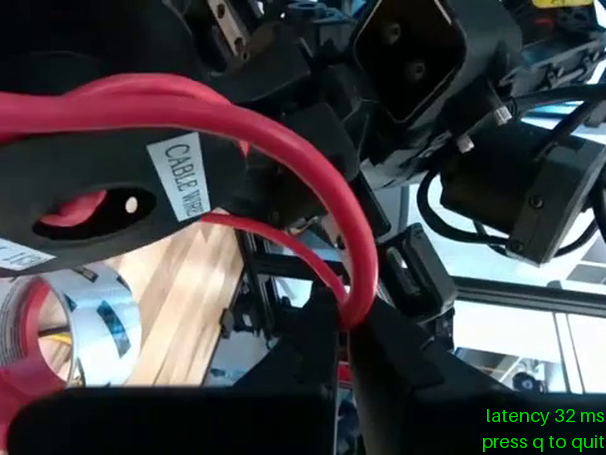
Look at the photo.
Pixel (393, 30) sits 6 inches from the camera.
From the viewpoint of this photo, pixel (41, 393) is 8 inches away.
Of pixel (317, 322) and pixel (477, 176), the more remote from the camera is pixel (477, 176).
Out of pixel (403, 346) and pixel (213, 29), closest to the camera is pixel (403, 346).
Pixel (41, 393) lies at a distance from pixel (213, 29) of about 8 inches.
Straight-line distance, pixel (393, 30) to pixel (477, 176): 3 inches.
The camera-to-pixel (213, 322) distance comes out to 23 inches.
